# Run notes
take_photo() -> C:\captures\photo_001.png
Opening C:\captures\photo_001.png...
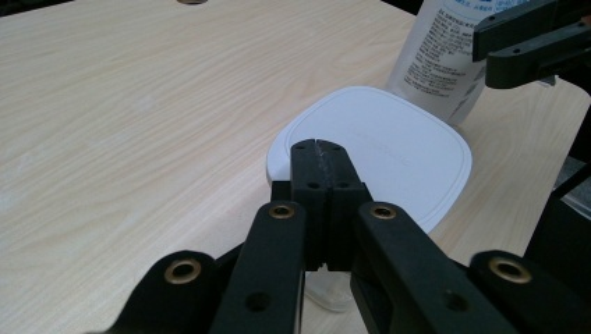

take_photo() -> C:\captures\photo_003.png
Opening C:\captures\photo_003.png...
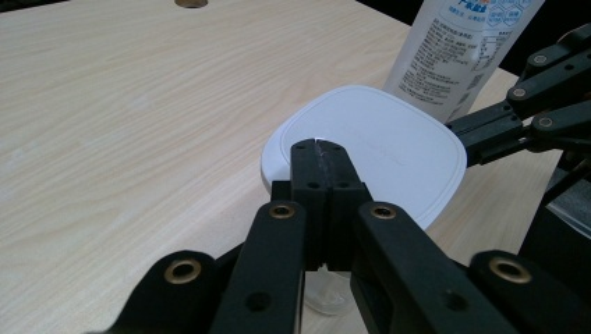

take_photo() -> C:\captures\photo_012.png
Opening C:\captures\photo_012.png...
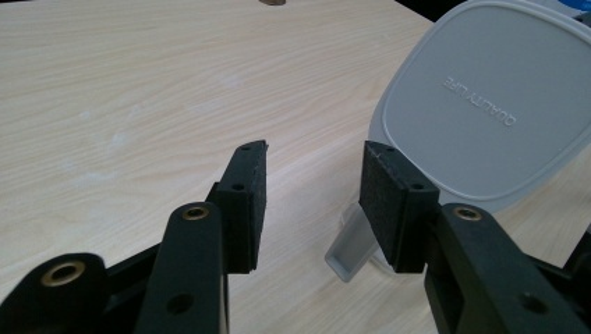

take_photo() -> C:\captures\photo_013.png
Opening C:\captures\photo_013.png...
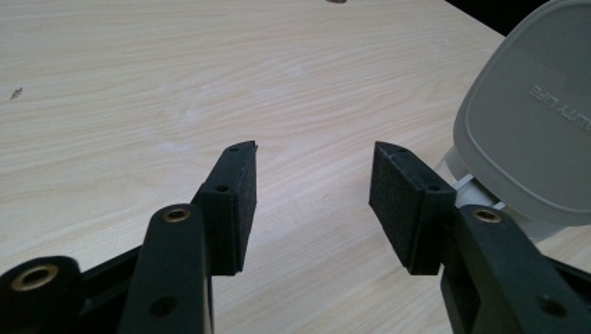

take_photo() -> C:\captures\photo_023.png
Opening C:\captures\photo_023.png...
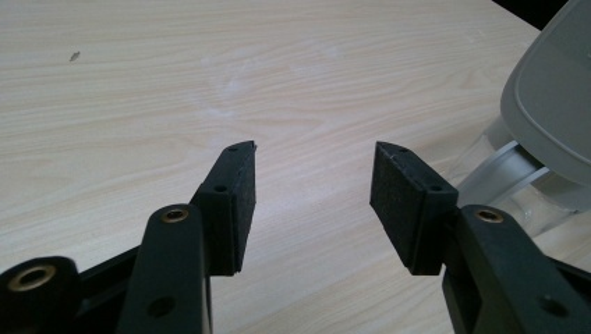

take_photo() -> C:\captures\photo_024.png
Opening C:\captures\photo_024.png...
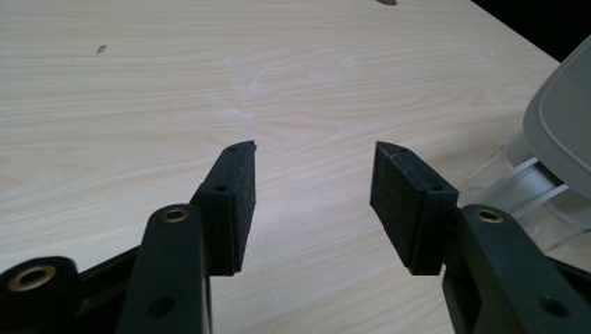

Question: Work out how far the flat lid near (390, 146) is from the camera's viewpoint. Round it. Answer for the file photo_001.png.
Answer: roughly 12 cm

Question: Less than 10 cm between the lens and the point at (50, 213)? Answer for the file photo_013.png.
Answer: no

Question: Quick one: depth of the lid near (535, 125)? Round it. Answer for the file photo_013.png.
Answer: roughly 12 cm

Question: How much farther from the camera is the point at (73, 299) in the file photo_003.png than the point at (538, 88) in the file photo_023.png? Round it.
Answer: 4 cm

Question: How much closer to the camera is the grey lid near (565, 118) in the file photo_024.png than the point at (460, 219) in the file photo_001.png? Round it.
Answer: 10 cm

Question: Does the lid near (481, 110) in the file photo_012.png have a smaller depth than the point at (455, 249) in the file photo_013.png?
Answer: no

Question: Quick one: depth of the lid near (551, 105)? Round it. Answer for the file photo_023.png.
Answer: roughly 14 cm

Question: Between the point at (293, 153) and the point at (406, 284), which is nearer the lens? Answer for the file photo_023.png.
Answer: the point at (406, 284)

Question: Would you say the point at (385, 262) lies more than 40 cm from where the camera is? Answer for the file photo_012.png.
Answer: no

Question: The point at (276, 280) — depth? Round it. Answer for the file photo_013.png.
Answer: roughly 20 cm

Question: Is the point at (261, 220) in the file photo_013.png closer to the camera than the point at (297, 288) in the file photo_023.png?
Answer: no

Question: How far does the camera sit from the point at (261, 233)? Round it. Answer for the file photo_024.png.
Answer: roughly 21 cm

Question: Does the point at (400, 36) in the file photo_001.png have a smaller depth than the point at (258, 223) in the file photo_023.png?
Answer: no

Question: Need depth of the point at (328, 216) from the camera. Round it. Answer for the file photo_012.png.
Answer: roughly 25 cm

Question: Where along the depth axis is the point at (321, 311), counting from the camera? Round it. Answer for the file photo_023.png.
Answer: roughly 18 cm

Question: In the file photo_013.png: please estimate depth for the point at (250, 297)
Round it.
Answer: roughly 19 cm

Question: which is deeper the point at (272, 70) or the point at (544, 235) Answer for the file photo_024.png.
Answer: the point at (272, 70)

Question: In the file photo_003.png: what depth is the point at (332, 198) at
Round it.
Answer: roughly 8 cm

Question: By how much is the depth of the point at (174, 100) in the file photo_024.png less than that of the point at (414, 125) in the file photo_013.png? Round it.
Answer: 6 cm

